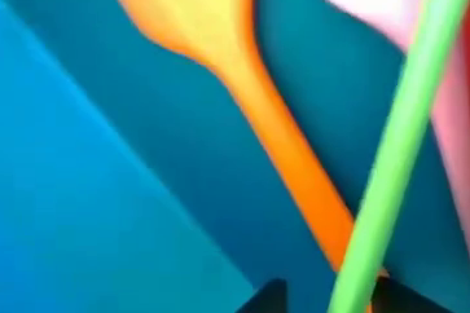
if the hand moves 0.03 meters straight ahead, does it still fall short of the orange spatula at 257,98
No
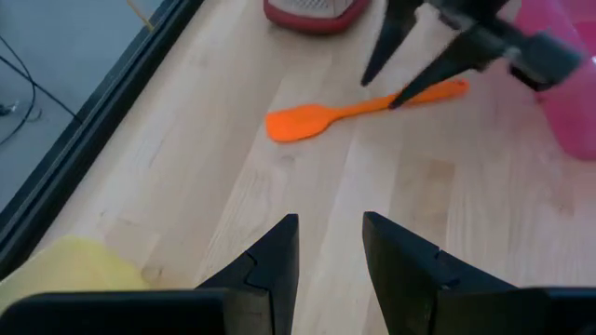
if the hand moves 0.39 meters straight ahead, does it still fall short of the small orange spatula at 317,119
No
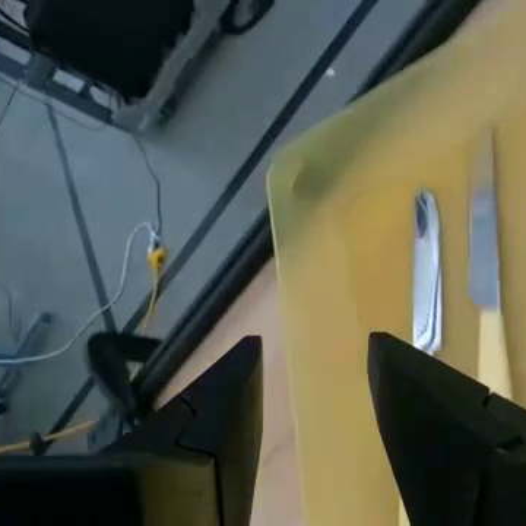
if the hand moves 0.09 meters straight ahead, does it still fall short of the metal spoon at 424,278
Yes
